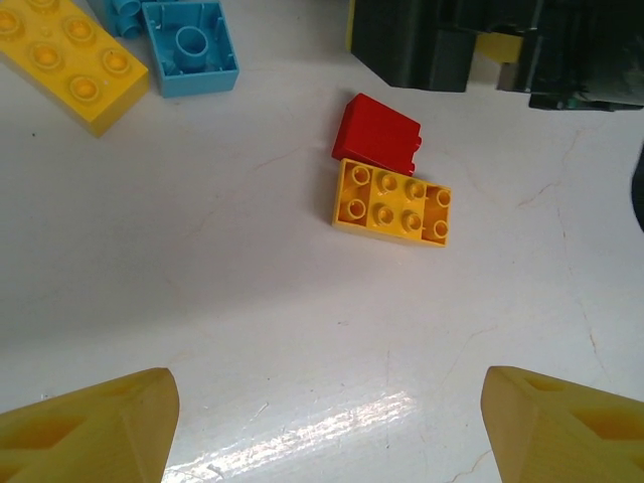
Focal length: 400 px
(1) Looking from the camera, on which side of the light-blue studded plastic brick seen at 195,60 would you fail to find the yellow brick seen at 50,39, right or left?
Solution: Right
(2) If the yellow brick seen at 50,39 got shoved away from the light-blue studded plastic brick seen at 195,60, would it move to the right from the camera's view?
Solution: No
